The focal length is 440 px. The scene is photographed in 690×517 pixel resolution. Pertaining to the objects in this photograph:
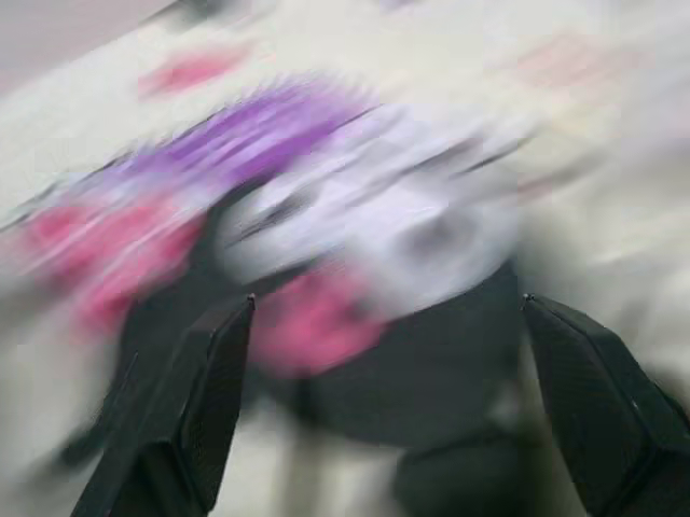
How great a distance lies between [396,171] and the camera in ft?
0.620

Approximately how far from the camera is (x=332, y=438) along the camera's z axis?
0.491ft

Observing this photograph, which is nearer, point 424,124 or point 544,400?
point 544,400

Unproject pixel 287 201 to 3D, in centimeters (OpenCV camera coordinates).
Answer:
(-2.5, -2.1, 18.9)

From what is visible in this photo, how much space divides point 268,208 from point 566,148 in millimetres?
135

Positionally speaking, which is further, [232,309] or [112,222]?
[112,222]

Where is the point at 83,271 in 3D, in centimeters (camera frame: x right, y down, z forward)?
(-11.3, 1.0, 18.9)

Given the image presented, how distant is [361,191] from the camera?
185 mm

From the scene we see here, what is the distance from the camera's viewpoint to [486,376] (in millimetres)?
145

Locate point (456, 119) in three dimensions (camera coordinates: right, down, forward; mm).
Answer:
(56, -65, 218)

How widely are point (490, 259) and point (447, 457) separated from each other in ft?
0.225

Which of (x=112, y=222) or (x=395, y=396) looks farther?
(x=112, y=222)

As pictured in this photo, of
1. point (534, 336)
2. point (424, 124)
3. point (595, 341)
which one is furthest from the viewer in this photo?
point (424, 124)

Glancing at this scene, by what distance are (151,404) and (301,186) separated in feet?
0.447

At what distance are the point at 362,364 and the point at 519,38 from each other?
0.258 m

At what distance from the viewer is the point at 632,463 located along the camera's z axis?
0.066 m

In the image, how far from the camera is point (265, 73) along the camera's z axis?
0.300m

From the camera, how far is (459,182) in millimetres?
179

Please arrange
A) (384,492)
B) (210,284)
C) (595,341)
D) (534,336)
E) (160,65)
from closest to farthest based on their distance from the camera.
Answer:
(595,341), (534,336), (384,492), (210,284), (160,65)

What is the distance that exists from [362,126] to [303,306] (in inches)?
4.08

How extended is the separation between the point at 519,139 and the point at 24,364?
23.3 centimetres

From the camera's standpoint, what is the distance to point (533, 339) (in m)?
0.103

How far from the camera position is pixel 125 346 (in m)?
0.173
